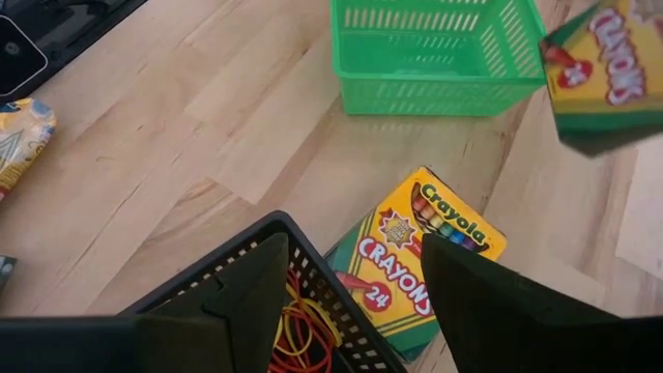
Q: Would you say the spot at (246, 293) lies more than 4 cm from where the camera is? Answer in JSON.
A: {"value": true}
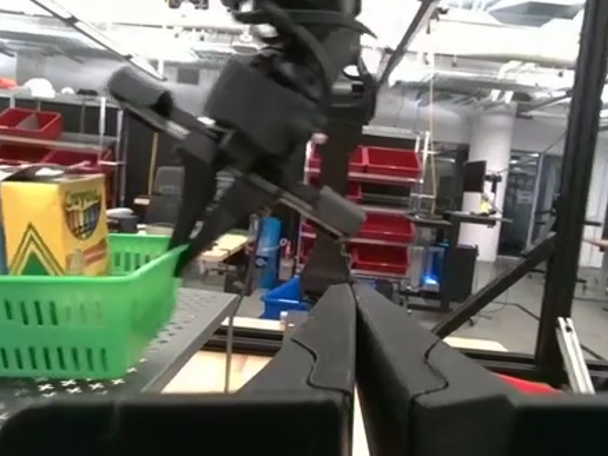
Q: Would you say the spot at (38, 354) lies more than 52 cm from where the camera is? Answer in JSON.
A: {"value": false}
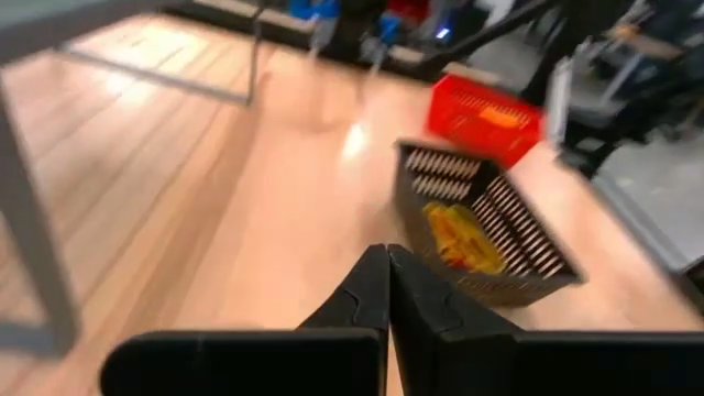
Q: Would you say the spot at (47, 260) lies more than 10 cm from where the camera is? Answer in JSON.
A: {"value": true}
